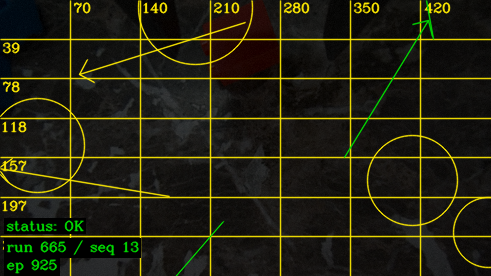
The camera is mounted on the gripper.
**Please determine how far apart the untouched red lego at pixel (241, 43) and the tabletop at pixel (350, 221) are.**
Approx. 0.112 m

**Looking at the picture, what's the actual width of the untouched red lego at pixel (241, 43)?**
Approx. 0.038 m

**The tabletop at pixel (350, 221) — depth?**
Approx. 0.115 m

